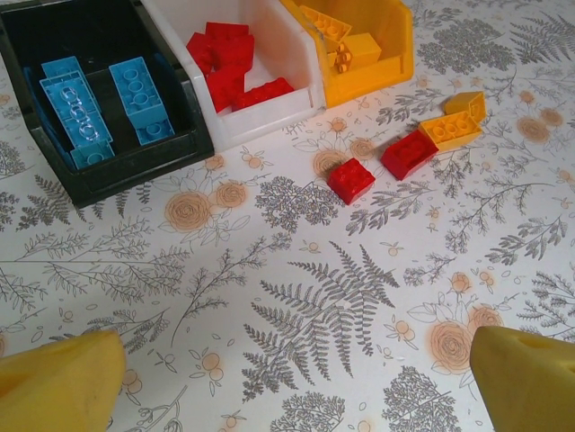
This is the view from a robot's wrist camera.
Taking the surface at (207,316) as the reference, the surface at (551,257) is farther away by 6.3 cm.
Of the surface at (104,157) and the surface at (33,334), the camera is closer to the surface at (33,334).
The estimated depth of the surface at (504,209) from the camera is 35.7 cm.
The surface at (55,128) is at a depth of 28.6 cm.
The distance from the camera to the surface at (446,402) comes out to 26.7 cm.
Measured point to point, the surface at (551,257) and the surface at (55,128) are 46.5 cm apart.
